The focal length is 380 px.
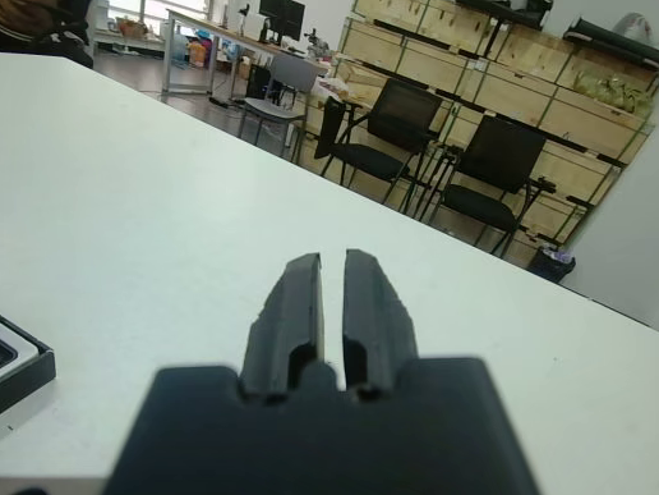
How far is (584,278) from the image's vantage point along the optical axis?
7.033 feet

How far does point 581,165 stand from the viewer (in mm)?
2148

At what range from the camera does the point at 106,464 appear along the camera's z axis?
0.17 m

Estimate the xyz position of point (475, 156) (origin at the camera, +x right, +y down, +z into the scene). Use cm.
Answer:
(84.3, -52.0, 222.7)

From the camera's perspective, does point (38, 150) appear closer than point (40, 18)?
Yes

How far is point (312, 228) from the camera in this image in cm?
50.4

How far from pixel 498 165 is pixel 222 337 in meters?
2.25

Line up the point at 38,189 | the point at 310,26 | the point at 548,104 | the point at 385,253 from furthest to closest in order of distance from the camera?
the point at 310,26, the point at 548,104, the point at 385,253, the point at 38,189

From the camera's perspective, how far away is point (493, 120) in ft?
7.23

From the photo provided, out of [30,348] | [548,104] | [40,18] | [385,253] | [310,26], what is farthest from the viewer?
[310,26]

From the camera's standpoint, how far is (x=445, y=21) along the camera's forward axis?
2447 mm

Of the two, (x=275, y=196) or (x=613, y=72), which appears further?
(x=613, y=72)

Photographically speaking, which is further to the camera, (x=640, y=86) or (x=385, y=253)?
(x=640, y=86)

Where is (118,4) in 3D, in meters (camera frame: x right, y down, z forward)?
(-2.047, -2.346, 3.818)

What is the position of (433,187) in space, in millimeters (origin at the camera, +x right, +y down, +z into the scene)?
(660, -378, 2436)

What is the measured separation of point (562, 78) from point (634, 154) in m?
0.57

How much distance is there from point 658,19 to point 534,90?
842 millimetres

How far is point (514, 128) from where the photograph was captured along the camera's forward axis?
2175 millimetres

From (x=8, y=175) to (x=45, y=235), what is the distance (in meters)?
0.12

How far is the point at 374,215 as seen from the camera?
2.075 feet

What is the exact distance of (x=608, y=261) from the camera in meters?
2.06

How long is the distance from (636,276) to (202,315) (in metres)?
2.42

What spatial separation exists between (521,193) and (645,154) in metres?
0.60
